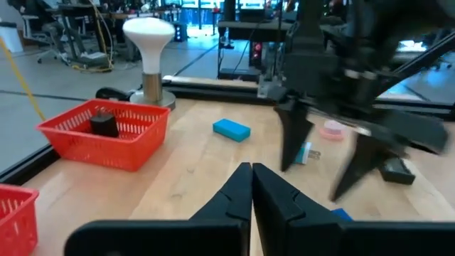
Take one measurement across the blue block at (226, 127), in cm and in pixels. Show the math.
True size ≈ 6.7 cm
Opposite edges: (214, 123), (248, 136)
Apparent size = √((248 − 214)² + (136 − 123)²) = 36 px
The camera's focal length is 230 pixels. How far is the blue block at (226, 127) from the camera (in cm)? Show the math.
Distance = focal length × true size / apparent size = 230 × 6.7 / 36 = 42.8 cm
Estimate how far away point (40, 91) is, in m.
2.819
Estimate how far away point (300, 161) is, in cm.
34.1
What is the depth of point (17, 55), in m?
4.278
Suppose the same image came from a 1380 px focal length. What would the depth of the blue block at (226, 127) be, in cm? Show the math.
Distance = focal length × true size / apparent size = 1380 × 6.7 / 36 = 256.8 cm
